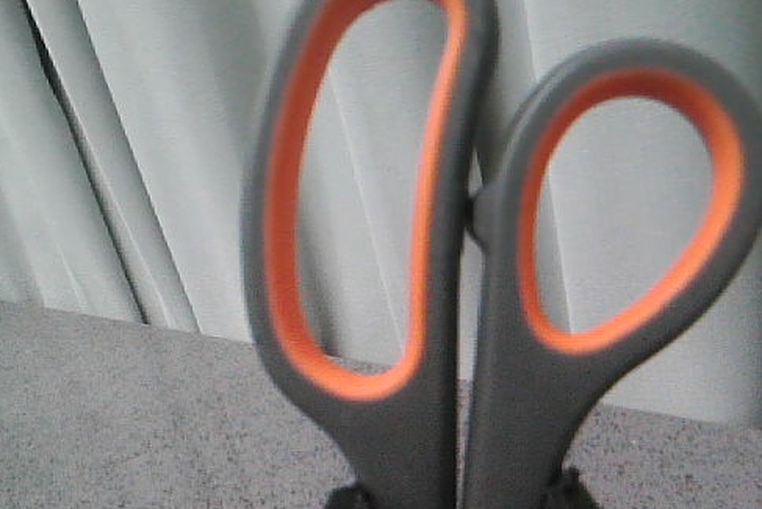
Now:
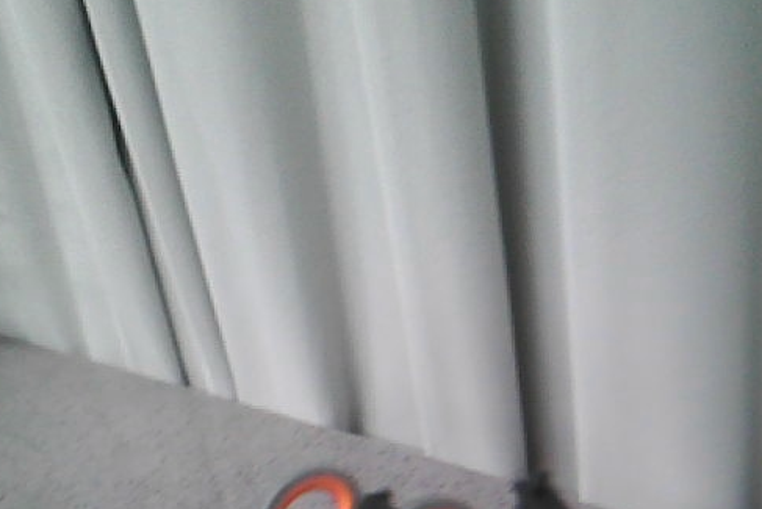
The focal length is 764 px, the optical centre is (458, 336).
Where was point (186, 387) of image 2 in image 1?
[145, 325]
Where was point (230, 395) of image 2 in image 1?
[191, 327]
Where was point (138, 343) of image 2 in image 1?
[90, 282]
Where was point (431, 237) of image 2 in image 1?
[390, 103]
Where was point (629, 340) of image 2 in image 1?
[625, 199]
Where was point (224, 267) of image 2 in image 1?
[169, 177]
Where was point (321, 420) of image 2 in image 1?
hidden
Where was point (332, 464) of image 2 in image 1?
hidden
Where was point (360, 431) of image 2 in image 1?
[334, 354]
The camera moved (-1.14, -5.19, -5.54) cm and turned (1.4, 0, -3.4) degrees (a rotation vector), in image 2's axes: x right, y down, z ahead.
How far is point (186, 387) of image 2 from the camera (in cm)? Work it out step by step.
In image 1: (145, 325)
Lens distortion: small
Corrected for the turn = (145, 325) rotated by (-1.4, 0, 3.4) degrees = (146, 325)
Parallax in y = 325 - 387 = -62 px
Pixels from centre = 325 - 336 = -11 px
Depth = (focal length × move down - pixels from centre × move ahead) / parallax = (764 × (-5.19) - (-11) × (-5.54)) / (-62) = (-3965.16 - 60.94) / (-62) = -4026.1 / (-62) = 64.9 cm
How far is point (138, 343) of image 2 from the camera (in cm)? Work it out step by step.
In image 1: (90, 282)
Lens distortion: small
Corrected for the turn = (90, 282) rotated by (-1.4, 0, 3.4) degrees = (94, 279)
Parallax in y = 279 - 343 = -64 px
Pixels from centre = 279 - 336 = -57 px
Depth = (focal length × move down - pixels from centre × move ahead) / parallax = (764 × (-5.19) - (-57) × (-5.54)) / (-64) = (-3965.16 - 315.78) / (-64) = -4280.94 / (-64) = 66.9 cm
